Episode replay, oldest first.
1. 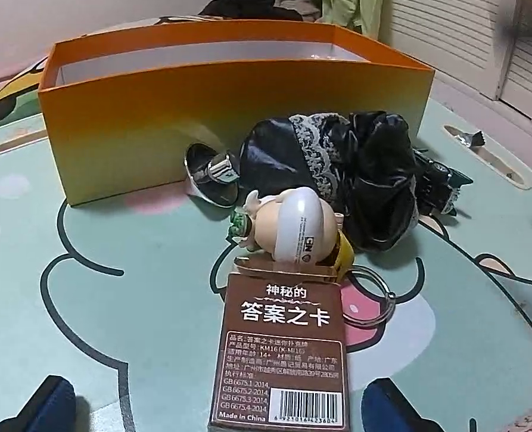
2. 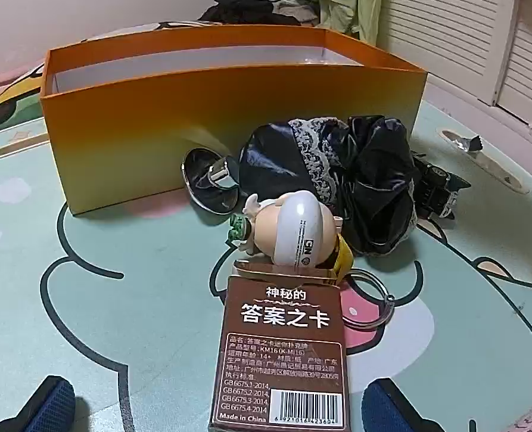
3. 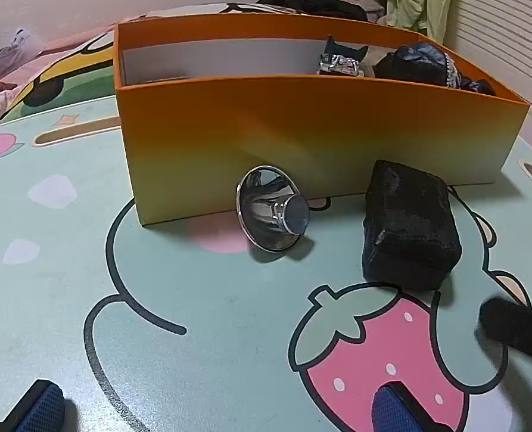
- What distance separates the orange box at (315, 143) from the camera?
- 15.8 cm
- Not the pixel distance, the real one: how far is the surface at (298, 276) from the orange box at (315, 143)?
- 5.8 cm
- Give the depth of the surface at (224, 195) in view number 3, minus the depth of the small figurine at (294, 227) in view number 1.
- 2.9 cm
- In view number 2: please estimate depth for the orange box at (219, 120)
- 18.5 cm
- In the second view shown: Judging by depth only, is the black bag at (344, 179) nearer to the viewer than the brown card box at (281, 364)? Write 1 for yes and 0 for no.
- 0
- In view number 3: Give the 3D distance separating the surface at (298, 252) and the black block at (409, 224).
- 5.0 cm
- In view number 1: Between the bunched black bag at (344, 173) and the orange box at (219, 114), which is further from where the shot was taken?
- the orange box
